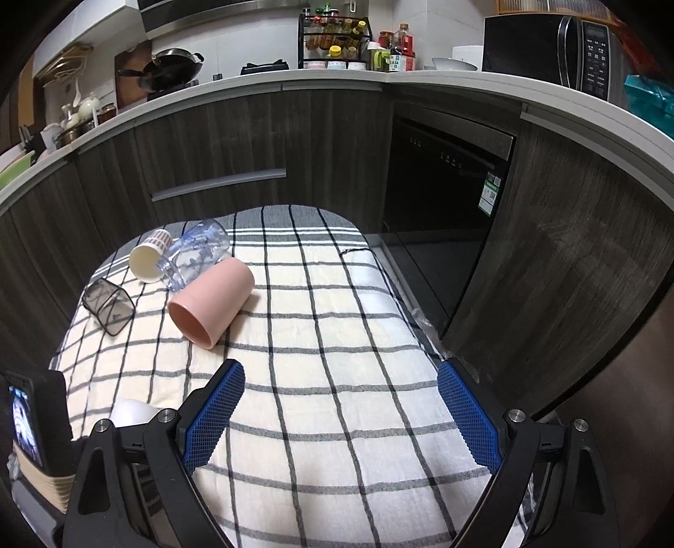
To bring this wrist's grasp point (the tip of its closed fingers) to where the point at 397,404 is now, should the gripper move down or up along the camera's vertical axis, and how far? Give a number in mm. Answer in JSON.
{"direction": "down", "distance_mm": 77}

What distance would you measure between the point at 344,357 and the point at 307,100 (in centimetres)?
86.6

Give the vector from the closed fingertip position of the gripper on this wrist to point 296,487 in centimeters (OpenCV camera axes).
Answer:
(-3.9, 13.3, 4.5)

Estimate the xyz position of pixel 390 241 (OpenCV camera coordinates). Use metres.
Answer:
(0.207, -0.201, 1.061)

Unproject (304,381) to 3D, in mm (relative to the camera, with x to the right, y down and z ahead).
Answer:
(-38, 95, 258)

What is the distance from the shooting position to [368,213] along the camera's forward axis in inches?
42.81

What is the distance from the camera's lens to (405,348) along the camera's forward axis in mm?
286

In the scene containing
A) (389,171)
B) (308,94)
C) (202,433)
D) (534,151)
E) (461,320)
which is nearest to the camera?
(202,433)

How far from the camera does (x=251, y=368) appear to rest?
0.27 meters

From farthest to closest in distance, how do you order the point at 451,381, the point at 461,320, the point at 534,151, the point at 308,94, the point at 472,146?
the point at 308,94
the point at 461,320
the point at 472,146
the point at 534,151
the point at 451,381

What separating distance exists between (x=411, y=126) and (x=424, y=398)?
2.538 ft

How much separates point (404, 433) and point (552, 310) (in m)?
0.32

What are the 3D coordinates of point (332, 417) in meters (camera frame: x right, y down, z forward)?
(-0.008, 0.122, 0.228)

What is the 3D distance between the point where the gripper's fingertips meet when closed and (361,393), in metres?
0.14

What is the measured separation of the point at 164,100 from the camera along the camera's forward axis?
22.02 inches

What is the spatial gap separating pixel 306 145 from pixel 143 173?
2.212 feet

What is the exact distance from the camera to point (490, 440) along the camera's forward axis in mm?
62

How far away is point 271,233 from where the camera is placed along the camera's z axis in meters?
0.46

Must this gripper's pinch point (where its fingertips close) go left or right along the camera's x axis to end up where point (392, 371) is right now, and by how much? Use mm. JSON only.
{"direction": "right", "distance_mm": 54}

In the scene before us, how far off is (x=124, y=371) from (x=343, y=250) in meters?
0.38

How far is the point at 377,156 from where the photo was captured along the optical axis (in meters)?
0.92

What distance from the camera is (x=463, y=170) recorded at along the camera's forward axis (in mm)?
498

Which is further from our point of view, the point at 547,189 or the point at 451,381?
the point at 547,189

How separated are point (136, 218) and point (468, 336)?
1.32 metres

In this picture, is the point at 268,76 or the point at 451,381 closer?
the point at 451,381

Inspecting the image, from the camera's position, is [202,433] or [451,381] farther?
[451,381]

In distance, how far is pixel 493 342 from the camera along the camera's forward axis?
49.2cm
